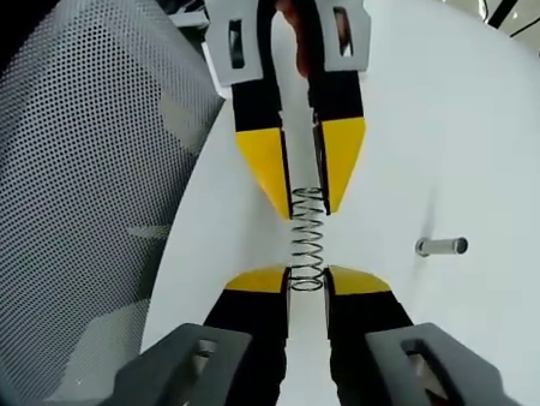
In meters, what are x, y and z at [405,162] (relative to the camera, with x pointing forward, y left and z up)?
(0.209, -0.123, 0.035)

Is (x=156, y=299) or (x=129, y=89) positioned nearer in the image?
(x=129, y=89)

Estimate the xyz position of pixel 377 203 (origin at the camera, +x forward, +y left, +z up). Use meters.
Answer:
(0.203, -0.091, -0.002)

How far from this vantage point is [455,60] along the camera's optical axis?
226mm

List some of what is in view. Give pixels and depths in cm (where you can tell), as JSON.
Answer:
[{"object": "spring", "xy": [307, 237]}, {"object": "pin", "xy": [442, 248], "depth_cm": 15.6}]

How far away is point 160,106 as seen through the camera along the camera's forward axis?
199 millimetres

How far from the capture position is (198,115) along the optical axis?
0.776ft

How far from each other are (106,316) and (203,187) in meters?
0.17

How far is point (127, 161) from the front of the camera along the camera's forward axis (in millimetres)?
191

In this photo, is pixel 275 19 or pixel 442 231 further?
pixel 275 19

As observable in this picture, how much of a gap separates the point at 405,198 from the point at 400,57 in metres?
0.17

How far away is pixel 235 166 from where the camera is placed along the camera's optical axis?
221 millimetres

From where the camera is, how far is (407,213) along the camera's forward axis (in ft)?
0.65

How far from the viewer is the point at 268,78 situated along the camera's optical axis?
0.11m

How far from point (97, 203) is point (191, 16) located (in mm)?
589

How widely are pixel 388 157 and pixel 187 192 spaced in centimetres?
18.4

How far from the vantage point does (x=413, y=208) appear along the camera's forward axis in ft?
0.65

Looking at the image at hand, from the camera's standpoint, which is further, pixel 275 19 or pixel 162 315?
pixel 275 19
